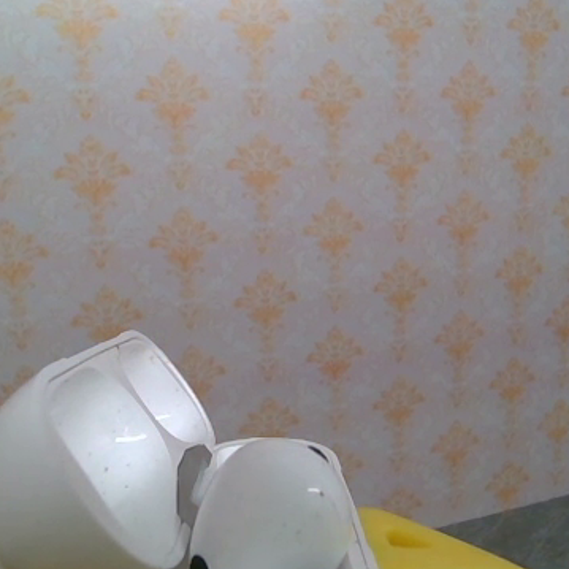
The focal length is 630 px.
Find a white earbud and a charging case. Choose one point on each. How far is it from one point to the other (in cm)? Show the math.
White earbud: at (274, 525), depth ≈ 6.3 cm
Charging case: at (95, 465), depth ≈ 5.8 cm
Difference across the image ≈ 1.8 cm
Depth difference = 6.3 - 5.8 = 0.5 cm
Straight-line distance = √(difference across the image² + depth difference²) = √(1.8² + 0.5²) = 1.9 cm
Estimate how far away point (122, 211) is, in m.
0.53
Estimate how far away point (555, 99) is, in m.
0.63
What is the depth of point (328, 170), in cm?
57.3
